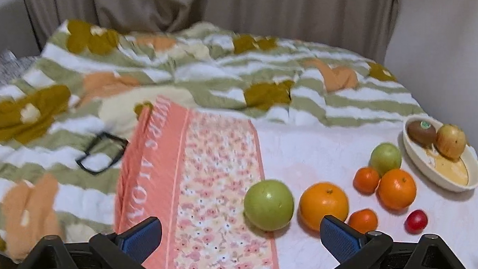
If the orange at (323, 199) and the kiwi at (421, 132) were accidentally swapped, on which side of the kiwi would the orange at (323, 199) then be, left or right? Right
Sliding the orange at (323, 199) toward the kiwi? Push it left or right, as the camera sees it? Right
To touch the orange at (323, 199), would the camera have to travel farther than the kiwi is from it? No
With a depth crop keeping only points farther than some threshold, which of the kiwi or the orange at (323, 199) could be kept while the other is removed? The kiwi
